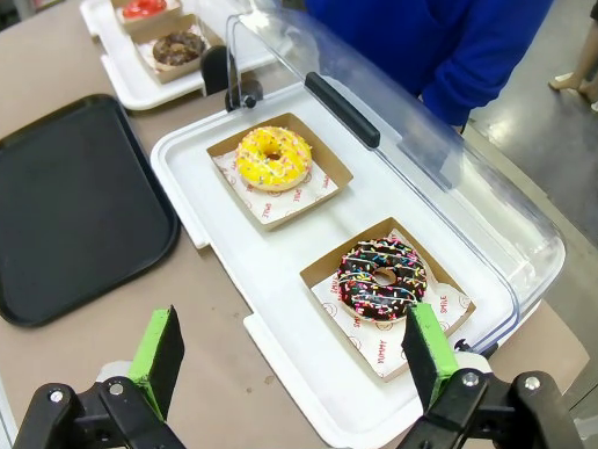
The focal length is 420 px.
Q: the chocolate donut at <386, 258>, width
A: 9.0 centimeters
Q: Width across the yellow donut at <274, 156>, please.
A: 9.2 centimeters
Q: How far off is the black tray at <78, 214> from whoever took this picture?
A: 48.4 centimeters
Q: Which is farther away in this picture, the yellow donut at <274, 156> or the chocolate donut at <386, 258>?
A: the yellow donut
